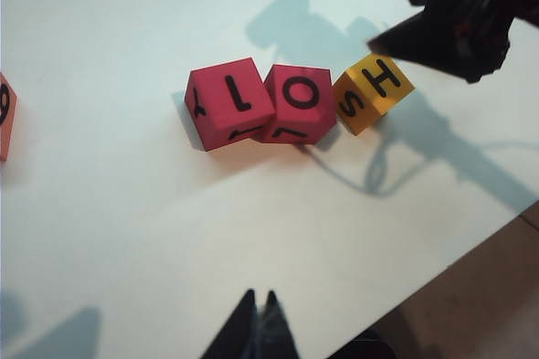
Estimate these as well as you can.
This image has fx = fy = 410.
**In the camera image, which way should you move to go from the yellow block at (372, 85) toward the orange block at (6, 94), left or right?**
left

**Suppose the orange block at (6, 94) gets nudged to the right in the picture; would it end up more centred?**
yes

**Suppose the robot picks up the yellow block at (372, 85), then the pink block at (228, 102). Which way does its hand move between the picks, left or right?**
left

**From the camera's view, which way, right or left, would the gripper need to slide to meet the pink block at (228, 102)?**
left

